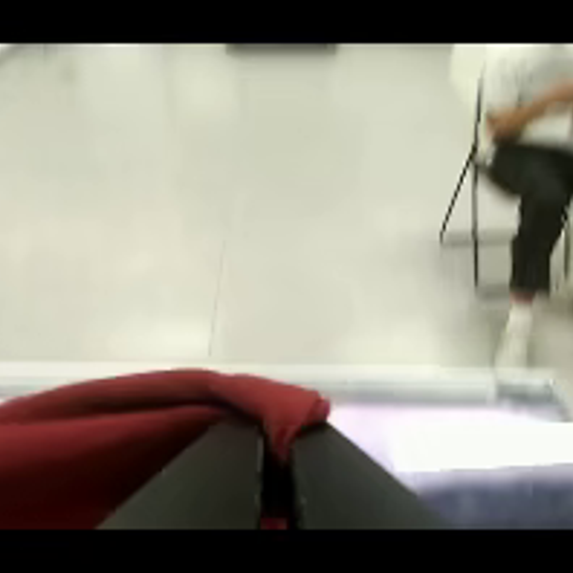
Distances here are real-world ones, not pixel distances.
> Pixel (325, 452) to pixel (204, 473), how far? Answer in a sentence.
Going straight from pixel (325, 452) to pixel (204, 473) covers 2.6 cm.
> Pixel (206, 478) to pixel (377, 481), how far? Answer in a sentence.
Going straight from pixel (206, 478) to pixel (377, 481) covers 2.9 cm.
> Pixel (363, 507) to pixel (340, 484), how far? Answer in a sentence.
Going straight from pixel (363, 507) to pixel (340, 484) covers 1.0 cm.
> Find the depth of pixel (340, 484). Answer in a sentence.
Looking through the camera, pixel (340, 484) is about 11.1 cm away.
